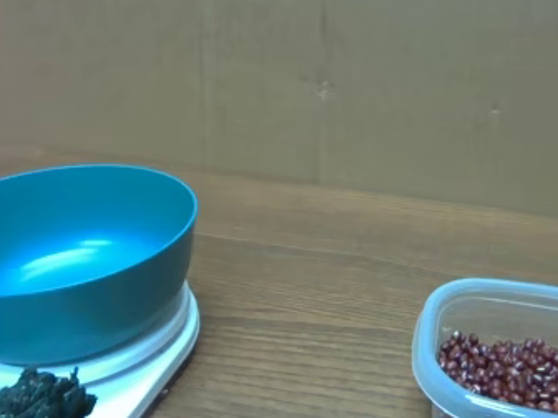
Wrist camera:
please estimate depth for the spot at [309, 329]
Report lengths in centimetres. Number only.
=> 40.5
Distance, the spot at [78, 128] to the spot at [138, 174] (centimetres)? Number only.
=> 37.0
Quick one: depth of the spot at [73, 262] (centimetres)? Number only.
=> 41.1
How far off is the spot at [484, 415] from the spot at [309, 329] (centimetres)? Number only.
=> 18.3
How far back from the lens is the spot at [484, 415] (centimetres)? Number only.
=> 23.5
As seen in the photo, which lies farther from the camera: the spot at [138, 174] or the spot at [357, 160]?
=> spot at [357, 160]
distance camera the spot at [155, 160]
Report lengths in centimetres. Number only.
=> 71.6
